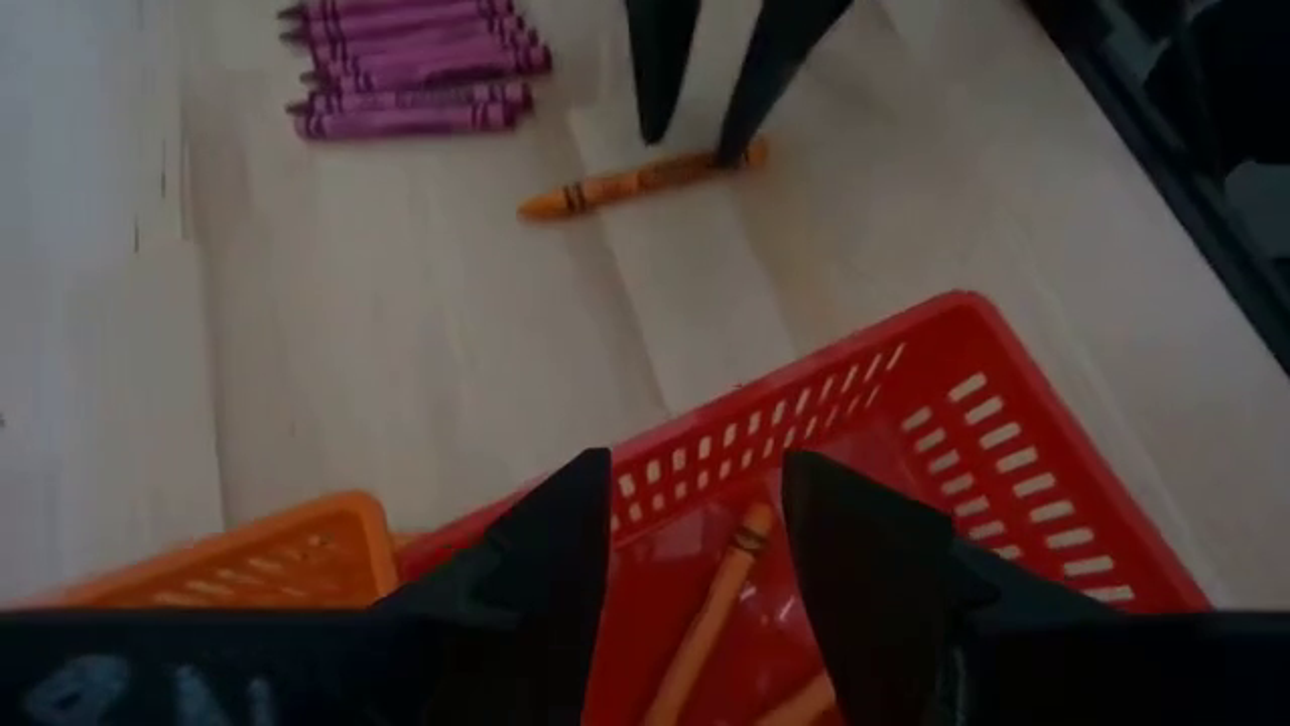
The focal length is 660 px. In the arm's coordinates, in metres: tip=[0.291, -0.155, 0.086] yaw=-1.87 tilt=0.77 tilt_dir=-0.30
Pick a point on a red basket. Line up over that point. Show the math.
Red basket: at (924, 402)
Going straight down, the gripper lands at: (686, 560)
Offset right in the image ≈ 0.069 m
Offset up in the image ≈ 0.041 m
Image right, in the arm's axes = (cos(yaw), sin(yaw)) = (cos(-1.87), sin(-1.87)) = (-0.295, -0.956)
Image up, in the arm's axes = (-sin(yaw), cos(yaw)) = (0.956, -0.295)
Move = offset right × image right + offset up × image up = 0.069 × (-0.295, -0.956) + 0.041 × (0.956, -0.295) = (0.019, -0.078) m
Goal = tip + move = (0.291, -0.155) + (0.019, -0.078) = (0.310, -0.233) m
Distance to move = √(0.019² + (-0.078)²) = 0.080 m
Lined up before moving (within 0.02 m)? 0.080 ≥ 0.02, so no
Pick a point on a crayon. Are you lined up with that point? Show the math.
Crayon: at (601, 190)
Going straight down, the gripper lands at: (686, 560)
Offset right in the image ≈ -0.028 m
Offset up in the image ≈ 0.127 m
Image right, in the arm's axes = (cos(yaw), sin(yaw)) = (cos(-1.87), sin(-1.87)) = (-0.295, -0.956)
Image up, in the arm's axes = (-sin(yaw), cos(yaw)) = (0.956, -0.295)
Move = offset right × image right + offset up × image up = -0.028 × (-0.295, -0.956) + 0.127 × (0.956, -0.295) = (0.130, -0.011) m
Goal = tip + move = (0.291, -0.155) + (0.130, -0.011) = (0.421, -0.166) m
Distance to move = √(0.130² + (-0.011)²) = 0.130 m
Lined up (within 0.02 m)? 0.130 ≥ 0.02, so no
